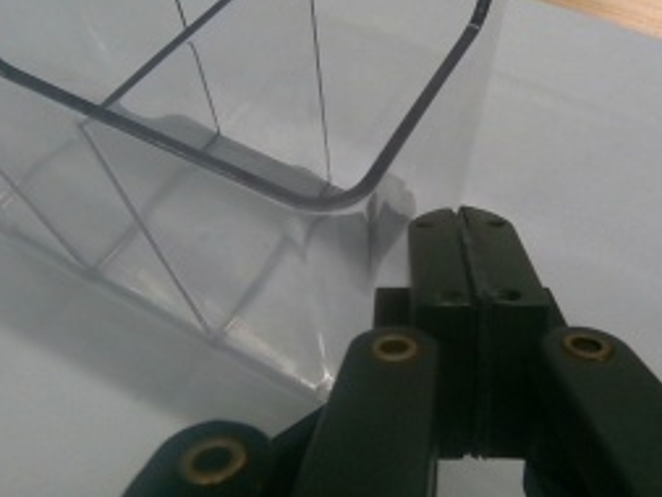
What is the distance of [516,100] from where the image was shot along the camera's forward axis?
194 millimetres

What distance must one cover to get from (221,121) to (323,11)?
0.068 metres

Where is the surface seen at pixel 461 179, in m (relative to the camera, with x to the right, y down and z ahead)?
(0.040, -0.021, 0.170)

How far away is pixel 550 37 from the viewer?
0.210 metres

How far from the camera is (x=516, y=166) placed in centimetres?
17.9

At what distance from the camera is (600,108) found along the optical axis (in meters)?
0.189

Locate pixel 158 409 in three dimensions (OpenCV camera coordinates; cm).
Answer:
(-4.1, 3.9, 14.6)

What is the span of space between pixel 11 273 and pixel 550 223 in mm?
155

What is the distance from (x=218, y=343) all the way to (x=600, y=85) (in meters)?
0.158

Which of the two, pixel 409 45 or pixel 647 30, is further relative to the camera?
pixel 647 30

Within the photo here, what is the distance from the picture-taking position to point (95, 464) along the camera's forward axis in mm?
141

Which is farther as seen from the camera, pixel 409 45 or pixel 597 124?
pixel 409 45

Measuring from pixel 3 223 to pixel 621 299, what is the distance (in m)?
0.178

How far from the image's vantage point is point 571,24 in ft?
0.700

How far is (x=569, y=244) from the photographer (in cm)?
16.2

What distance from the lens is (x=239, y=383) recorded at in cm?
14.7

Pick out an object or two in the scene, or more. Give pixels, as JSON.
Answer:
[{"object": "organizer", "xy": [176, 134]}]

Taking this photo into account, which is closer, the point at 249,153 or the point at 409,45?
the point at 249,153
